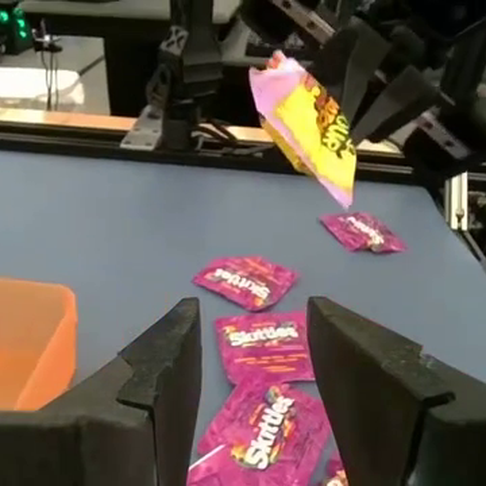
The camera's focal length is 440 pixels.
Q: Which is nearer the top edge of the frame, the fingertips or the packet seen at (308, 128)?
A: the packet seen at (308, 128)
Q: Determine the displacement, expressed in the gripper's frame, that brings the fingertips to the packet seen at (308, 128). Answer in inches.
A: right by 1.4 inches / up by 1.5 inches / forward by 4.6 inches
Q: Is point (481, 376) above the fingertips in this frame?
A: no
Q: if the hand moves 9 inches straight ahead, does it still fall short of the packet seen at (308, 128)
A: no
